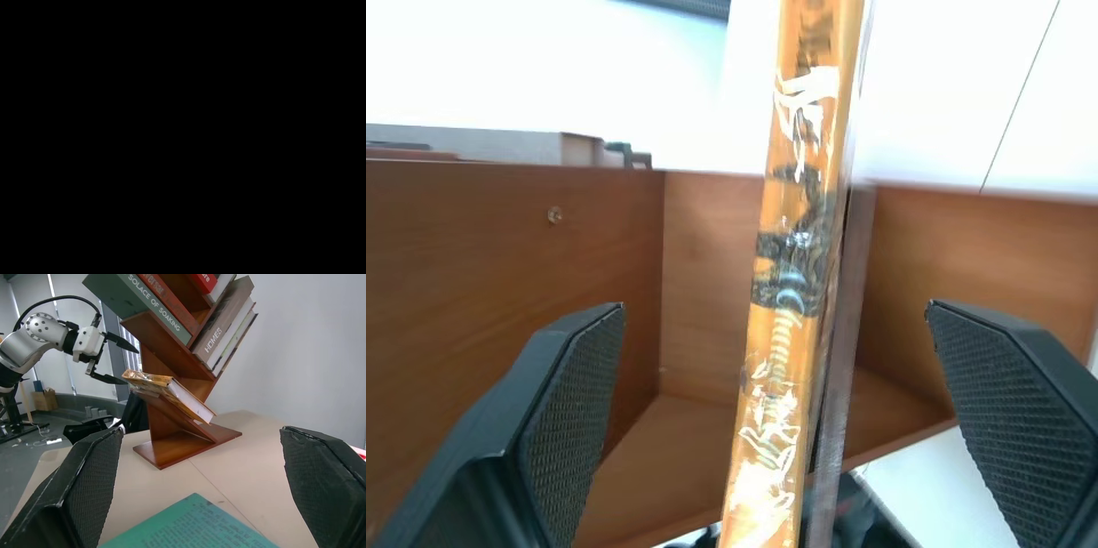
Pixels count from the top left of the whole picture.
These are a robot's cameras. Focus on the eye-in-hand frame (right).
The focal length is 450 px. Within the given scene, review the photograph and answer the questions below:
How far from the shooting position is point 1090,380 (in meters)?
0.066

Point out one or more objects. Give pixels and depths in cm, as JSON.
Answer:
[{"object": "book", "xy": [795, 286], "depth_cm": 10.5}]

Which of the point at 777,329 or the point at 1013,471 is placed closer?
the point at 1013,471

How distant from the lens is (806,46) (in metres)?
0.095

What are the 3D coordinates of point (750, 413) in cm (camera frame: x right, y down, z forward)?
(0.5, 3.5, 11.3)

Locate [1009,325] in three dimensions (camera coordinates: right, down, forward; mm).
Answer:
(49, 9, 78)

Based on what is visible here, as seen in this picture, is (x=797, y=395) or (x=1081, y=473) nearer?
(x=1081, y=473)

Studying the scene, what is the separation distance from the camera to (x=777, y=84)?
99mm

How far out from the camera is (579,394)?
0.248ft

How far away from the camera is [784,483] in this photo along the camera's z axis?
114 mm

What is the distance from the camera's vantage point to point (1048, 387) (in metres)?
0.066

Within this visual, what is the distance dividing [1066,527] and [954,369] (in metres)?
0.035

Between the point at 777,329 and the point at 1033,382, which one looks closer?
the point at 1033,382

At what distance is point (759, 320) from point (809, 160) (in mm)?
39

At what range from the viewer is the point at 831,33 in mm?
93

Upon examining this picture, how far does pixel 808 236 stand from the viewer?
10.3 centimetres
